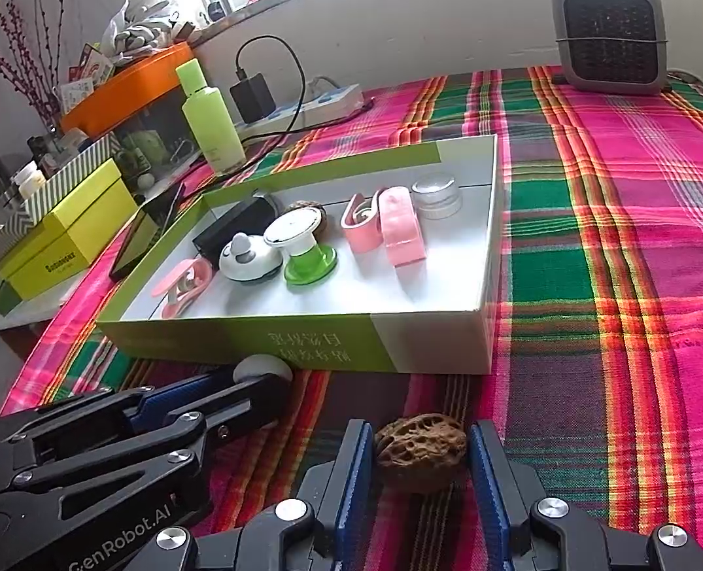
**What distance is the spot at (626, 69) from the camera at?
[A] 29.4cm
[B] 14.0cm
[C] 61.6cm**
A

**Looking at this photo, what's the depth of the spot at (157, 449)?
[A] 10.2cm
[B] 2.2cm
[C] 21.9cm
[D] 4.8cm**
A

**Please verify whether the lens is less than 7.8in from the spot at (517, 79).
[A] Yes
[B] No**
B

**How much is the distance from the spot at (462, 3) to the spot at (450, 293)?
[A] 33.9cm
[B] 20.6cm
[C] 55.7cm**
C

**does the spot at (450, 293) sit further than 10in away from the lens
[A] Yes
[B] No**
B

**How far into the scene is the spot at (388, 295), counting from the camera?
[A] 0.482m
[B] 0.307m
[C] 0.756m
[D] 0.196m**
D

